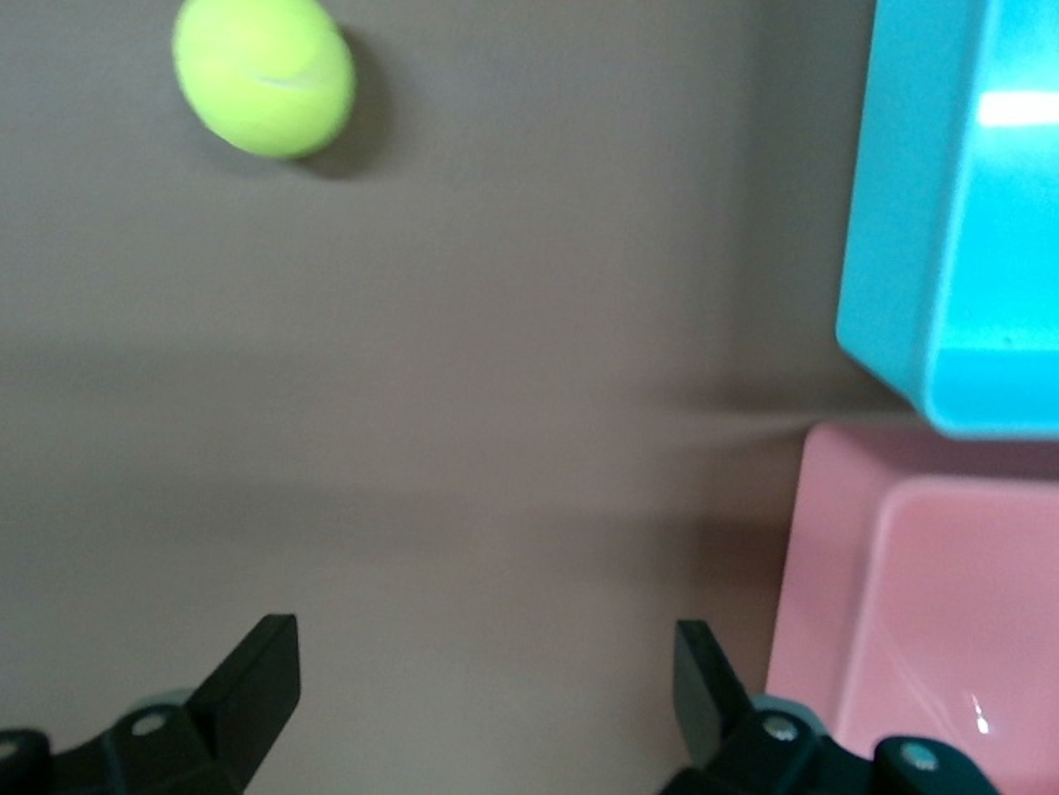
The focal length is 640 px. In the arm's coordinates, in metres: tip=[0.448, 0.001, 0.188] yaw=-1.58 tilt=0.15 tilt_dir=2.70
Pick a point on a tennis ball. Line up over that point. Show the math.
Tennis ball: pixel (267, 75)
Going straight down, the gripper lands at: (531, 426)
Error right in the picture: about -0.089 m
Error up in the picture: about 0.155 m
Picture right, in the arm's axes = (cos(yaw), sin(yaw)) = (cos(-1.58), sin(-1.58)) = (-0.009, -1.000)
Picture up, in the arm's axes = (-sin(yaw), cos(yaw)) = (1.000, -0.009)
Move = error right * picture right + error up * picture up = -0.089 * (-0.009, -1.000) + 0.155 * (1.000, -0.009) = (0.156, 0.088) m
Goal = tip + move = (0.448, 0.001) + (0.156, 0.088) = (0.604, 0.089) m
Distance to move = sqrt(0.156^2 + 0.088^2) = 0.179 m
Lined up before moving (within 0.02 m)? 0.179 >= 0.02, so no
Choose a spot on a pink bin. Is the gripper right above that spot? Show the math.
Pink bin: pixel (917, 625)
Going straight down, the gripper lands at: (531, 426)
Error right in the picture: about 0.226 m
Error up in the picture: about -0.125 m
Picture right, in the arm's axes = (cos(yaw), sin(yaw)) = (cos(-1.58), sin(-1.58)) = (-0.009, -1.000)
Picture up, in the arm's axes = (-sin(yaw), cos(yaw)) = (1.000, -0.009)
Move = error right * picture right + error up * picture up = 0.226 * (-0.009, -1.000) + (-0.125) * (1.000, -0.009) = (-0.127, -0.225) m
Goal = tip + move = (0.448, 0.001) + (-0.127, -0.225) = (0.321, -0.224) m
Distance to move = sqrt((-0.127)^2 + (-0.225)^2) = 0.258 m
Lined up (within 0.02 m)? 0.258 >= 0.02, so no
